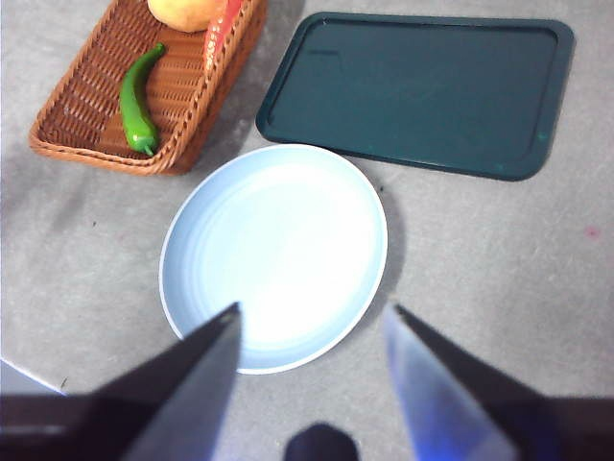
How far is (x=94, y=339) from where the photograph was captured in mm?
393

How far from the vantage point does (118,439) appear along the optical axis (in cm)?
6.3

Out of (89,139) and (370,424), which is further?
(89,139)

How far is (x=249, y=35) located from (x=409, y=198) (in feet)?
0.808

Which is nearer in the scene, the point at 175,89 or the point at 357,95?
the point at 357,95

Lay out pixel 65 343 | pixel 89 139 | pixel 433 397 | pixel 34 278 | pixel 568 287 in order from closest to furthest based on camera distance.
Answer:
pixel 433 397 → pixel 568 287 → pixel 65 343 → pixel 34 278 → pixel 89 139

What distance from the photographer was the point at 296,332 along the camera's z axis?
341 millimetres

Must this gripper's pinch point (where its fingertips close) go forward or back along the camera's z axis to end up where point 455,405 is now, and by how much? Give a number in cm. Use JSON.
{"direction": "back", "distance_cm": 4.8}

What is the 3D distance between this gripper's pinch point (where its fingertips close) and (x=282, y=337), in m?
0.219

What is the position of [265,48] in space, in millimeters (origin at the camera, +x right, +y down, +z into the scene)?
(-55, -200, 482)

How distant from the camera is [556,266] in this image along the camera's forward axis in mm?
307

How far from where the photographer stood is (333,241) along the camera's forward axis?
1.196 feet

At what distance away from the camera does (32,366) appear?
0.401 m

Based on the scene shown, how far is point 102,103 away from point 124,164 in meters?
0.158

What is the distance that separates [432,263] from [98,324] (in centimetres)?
30.3

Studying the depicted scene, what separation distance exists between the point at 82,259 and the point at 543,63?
0.465 meters

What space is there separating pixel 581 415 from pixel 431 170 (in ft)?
1.065

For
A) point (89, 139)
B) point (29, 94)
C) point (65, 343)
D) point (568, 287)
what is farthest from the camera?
point (29, 94)

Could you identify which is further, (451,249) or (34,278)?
(34,278)

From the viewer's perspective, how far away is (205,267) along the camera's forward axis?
39.2 centimetres

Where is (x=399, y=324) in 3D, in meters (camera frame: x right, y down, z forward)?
(0.023, 0.025, 0.115)

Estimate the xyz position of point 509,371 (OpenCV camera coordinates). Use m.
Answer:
(0.129, 0.094, 0.288)

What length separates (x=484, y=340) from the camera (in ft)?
0.985

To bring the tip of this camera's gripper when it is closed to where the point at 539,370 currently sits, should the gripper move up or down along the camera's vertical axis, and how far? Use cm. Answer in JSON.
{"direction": "down", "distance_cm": 6.6}

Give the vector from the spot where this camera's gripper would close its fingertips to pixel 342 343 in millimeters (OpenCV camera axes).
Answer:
(22, 61, 195)

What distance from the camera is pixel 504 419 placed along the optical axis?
0.068m

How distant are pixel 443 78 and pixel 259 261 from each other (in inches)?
9.23
